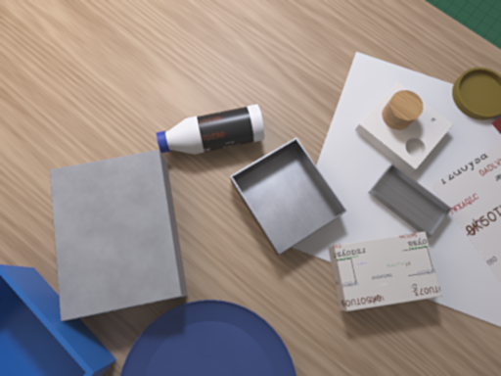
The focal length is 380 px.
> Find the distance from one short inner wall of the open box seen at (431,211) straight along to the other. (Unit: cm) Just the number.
9.8
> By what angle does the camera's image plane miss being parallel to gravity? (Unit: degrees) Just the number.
75
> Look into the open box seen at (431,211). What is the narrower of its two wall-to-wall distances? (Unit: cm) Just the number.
4.7
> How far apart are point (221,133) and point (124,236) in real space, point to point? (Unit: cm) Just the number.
18.4
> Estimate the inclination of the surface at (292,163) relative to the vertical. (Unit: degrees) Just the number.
90
